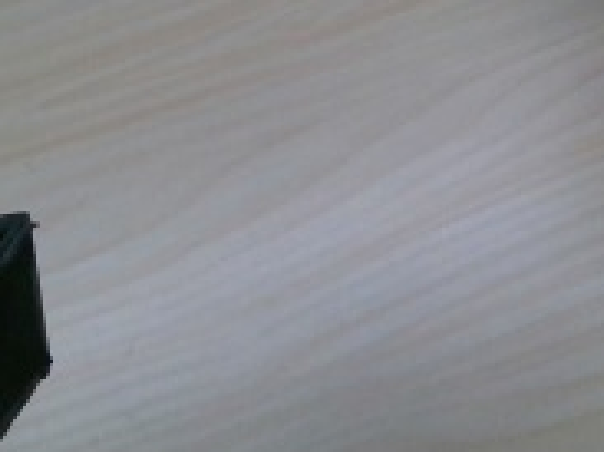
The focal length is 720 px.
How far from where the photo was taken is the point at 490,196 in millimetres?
233

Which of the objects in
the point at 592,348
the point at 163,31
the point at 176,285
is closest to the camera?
the point at 592,348

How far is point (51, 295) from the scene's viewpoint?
0.756 feet

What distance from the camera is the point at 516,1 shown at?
277mm

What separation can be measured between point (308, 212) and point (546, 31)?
11.8cm

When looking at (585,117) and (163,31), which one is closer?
(585,117)

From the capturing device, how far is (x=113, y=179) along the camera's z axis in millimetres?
251

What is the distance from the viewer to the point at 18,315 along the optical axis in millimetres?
82

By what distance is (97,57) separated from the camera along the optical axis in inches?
11.07

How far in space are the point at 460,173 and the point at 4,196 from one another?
157mm

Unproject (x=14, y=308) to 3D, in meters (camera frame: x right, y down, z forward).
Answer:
(-0.032, 0.009, 0.082)

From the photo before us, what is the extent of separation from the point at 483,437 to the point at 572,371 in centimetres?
3.3

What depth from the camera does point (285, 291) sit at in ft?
0.73

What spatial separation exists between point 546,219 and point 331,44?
0.346ft

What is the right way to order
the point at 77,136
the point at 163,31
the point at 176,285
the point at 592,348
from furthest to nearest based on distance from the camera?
the point at 163,31 > the point at 77,136 > the point at 176,285 > the point at 592,348

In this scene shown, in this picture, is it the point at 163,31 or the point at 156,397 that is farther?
the point at 163,31

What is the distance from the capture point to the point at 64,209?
0.809 ft

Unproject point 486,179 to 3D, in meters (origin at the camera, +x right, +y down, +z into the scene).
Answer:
(0.062, -0.016, 0.237)

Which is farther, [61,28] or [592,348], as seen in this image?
[61,28]

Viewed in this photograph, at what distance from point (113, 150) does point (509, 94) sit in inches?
5.64

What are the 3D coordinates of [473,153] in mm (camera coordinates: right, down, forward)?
(59, -25, 242)

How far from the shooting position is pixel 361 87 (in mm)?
261

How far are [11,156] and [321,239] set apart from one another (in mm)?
119
